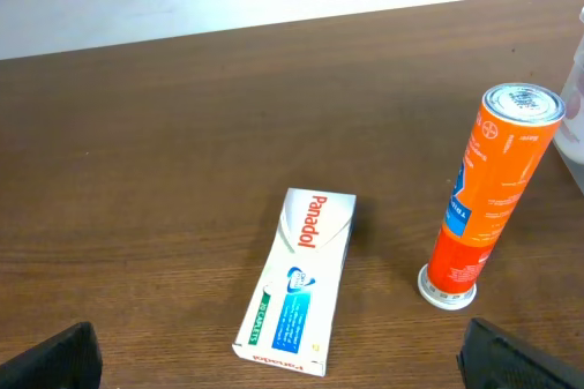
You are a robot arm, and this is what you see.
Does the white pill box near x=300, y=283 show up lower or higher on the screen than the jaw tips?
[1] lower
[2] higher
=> [2]
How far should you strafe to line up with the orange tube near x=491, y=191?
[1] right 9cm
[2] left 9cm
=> [1]
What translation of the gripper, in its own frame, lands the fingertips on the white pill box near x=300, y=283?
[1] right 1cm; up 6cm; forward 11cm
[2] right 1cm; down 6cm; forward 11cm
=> [2]
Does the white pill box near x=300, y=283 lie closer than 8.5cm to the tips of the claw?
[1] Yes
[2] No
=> [2]
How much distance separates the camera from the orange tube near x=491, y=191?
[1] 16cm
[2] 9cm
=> [1]
